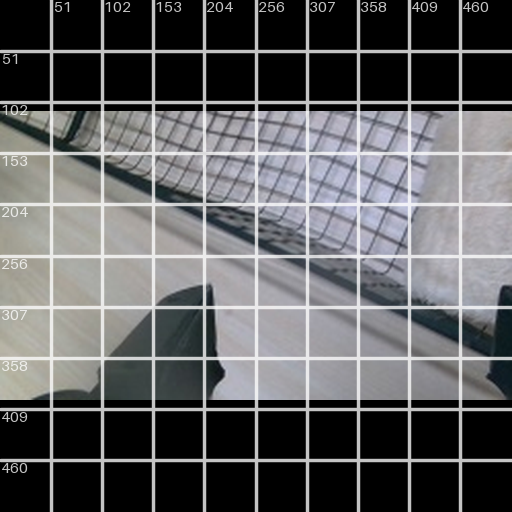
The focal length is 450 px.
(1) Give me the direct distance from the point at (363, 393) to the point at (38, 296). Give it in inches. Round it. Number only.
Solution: 10
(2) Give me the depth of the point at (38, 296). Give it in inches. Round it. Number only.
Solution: 13
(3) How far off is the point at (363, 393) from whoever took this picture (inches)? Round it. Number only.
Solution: 8
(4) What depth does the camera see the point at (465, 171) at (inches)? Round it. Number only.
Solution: 6
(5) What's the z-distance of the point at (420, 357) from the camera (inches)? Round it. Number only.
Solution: 8
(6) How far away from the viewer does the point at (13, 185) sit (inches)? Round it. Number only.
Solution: 15
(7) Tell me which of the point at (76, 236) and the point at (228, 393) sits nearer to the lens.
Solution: point at (228, 393)
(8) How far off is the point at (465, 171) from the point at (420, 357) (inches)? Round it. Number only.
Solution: 4
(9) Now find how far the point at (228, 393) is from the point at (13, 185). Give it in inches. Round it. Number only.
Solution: 10
